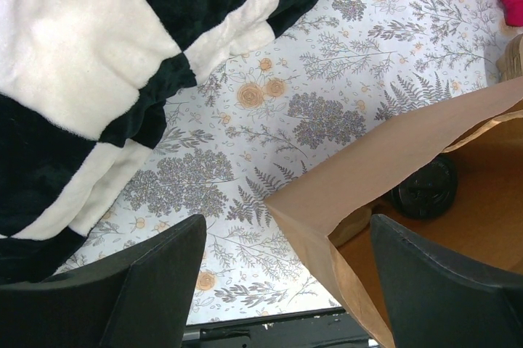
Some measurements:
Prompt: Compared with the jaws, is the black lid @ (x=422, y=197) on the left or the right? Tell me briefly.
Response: Confirmed: right.

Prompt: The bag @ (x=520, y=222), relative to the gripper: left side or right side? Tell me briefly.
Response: Right, I think.

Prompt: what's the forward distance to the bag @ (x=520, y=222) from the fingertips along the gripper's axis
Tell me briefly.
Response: It's 7.3 centimeters.

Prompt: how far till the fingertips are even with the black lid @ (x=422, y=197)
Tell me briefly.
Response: That'd be 14.4 centimeters.

